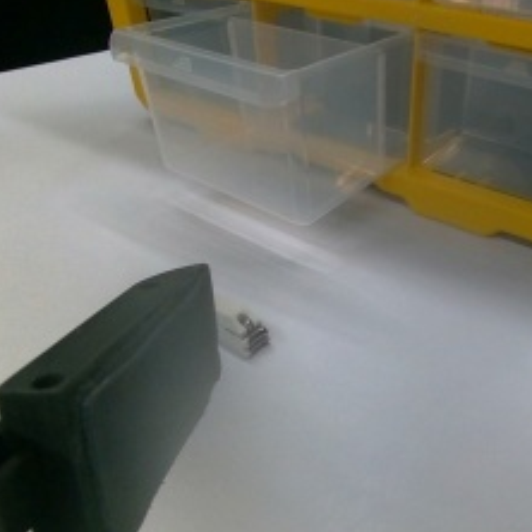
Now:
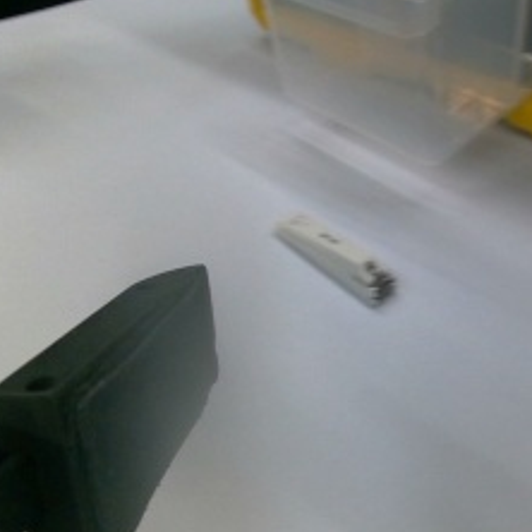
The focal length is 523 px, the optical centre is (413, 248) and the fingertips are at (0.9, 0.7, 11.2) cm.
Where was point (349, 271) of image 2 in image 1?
[222, 323]
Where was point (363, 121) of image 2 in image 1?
[239, 187]
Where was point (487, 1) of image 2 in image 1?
[348, 80]
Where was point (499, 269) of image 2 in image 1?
[371, 316]
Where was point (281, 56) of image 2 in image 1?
[160, 131]
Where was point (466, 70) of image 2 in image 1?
[332, 140]
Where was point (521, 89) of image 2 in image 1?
[387, 158]
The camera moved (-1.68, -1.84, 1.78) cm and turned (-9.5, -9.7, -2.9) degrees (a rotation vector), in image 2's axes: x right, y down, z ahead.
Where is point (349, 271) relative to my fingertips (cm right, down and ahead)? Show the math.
In image 1: (222, 323)
Lens distortion: small
With the camera's turn undone = (222, 323) rotated by (9.5, 9.7, 2.9) degrees = (317, 227)
Parallax in y = 227 - 271 = -44 px
Pixels from centre = 227 - 248 = -21 px
Depth = (focal length * move down - pixels from centre * move ahead) / parallax = (523 * (-1.84) - (-21) * 1.78) / (-44) = (-962.32 - (-37.38)) / (-44) = -924.94 / (-44) = 21.0 cm
Right of the camera = (x - centre x) * depth / focal length = (349 - 413) * 21.0 / 523 = -2.6 cm
Down from the camera = (y - centre y) * depth / focal length = (271 - 248) * 21.0 / 523 = 0.9 cm
Offset = (right, down, depth) - fingertips = (-2.6, 0.9, 21.0) - (0.9, 0.7, 11.2) = (-3.5, 0.2, 9.8) cm
Between the fingers? no
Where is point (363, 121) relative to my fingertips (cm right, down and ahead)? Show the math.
In image 1: (239, 187)
Lens distortion: small
With the camera's turn undone = (239, 187) rotated by (9.5, 9.7, 2.9) degrees = (334, 94)
Parallax in x = 334 - 363 = -29 px
Pixels from centre = 334 - 413 = -79 px
Depth = (focal length * move right - pixels from centre * move ahead) / parallax = (523 * (-1.68) - (-79) * 1.78) / (-29) = (-878.64 - (-140.62)) / (-29) = -738.02 / (-29) = 25.4 cm
Right of the camera = (x - centre x) * depth / focal length = (363 - 413) * 25.4 / 523 = -2.4 cm
Down from the camera = (y - centre y) * depth / focal length = (121 - 248) * 25.4 / 523 = -6.2 cm
Offset = (right, down, depth) - fingertips = (-2.4, -6.2, 25.4) - (0.9, 0.7, 11.2) = (-3.3, -6.9, 14.2) cm
Between the fingers? no
